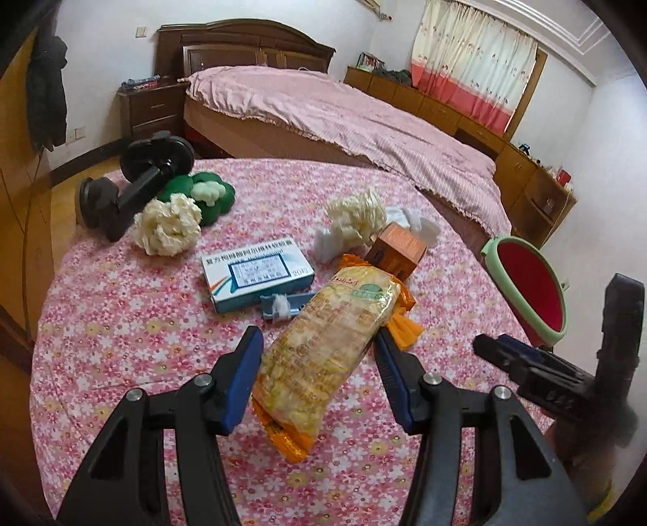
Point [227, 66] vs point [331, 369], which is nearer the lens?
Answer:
point [331, 369]
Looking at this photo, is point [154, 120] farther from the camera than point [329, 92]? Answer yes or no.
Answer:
no
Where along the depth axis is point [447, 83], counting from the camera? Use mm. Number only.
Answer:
2183
